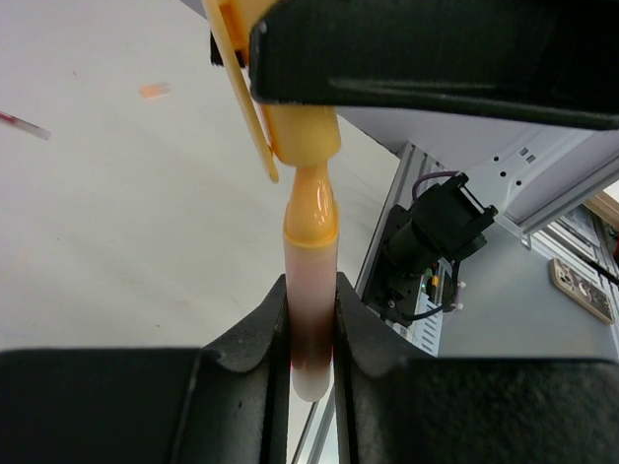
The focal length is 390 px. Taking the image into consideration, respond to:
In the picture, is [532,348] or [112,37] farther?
[532,348]

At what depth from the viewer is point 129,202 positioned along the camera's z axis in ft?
1.295

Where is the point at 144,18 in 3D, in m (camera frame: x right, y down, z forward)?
(-0.247, -0.320, 0.577)

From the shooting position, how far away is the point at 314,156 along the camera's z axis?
79 millimetres

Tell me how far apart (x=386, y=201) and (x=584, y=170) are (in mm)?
375

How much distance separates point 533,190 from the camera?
0.720 metres

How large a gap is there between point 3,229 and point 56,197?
5.2 centimetres

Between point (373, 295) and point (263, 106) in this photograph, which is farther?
point (373, 295)

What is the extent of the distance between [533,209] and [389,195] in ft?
1.103

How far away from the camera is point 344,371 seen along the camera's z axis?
7.5 centimetres

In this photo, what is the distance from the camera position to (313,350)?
0.121 meters

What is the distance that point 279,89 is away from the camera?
0.061 metres

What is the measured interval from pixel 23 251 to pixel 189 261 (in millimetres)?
137

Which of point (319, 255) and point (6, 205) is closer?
point (319, 255)

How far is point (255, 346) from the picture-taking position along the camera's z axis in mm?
83

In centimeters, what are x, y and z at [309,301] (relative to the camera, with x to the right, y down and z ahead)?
(0.0, 1.9, 10.7)

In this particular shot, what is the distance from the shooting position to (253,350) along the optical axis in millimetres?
80
